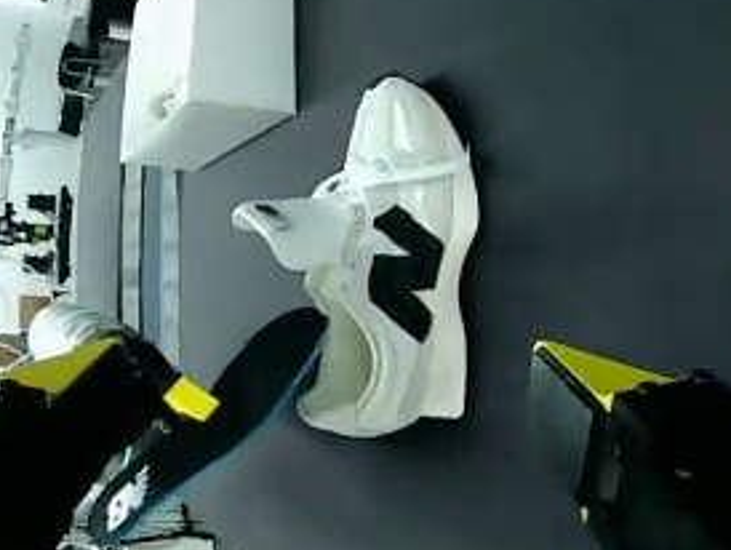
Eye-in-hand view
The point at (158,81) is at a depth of 34 inches.
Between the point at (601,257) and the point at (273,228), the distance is 8 inches.
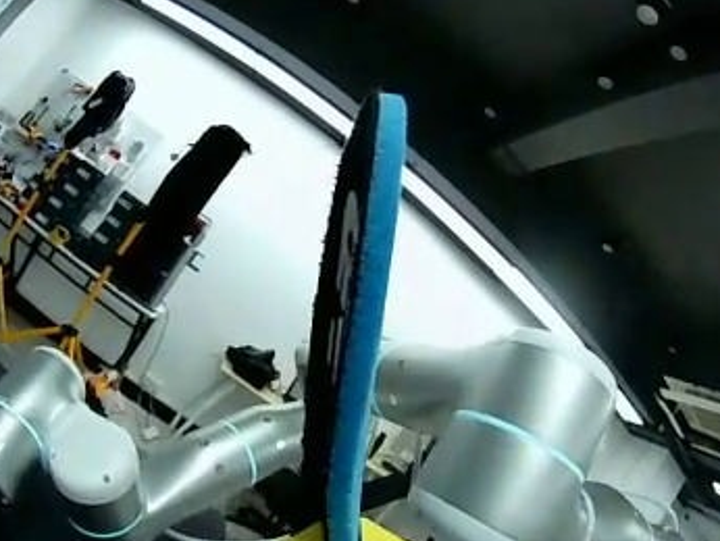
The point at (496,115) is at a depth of 125 inches.
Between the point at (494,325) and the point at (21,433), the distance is 147 inches.
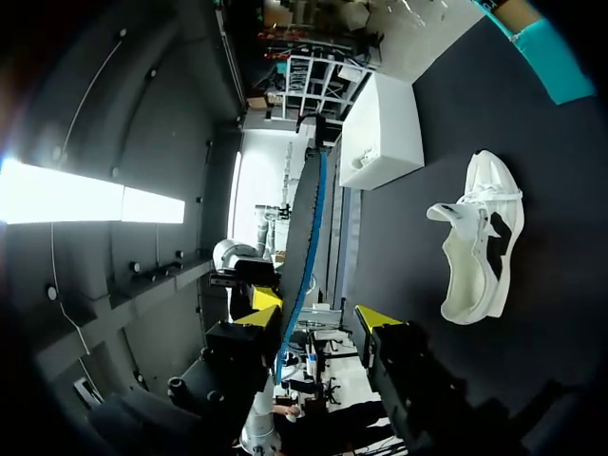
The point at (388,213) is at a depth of 27 inches.
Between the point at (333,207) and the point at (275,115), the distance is 170 inches.
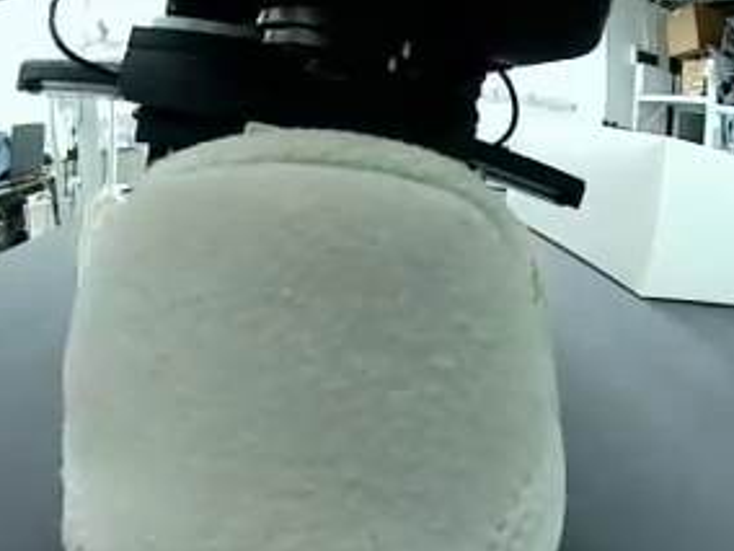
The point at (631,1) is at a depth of 171 inches.
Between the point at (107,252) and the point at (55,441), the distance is 7 inches.
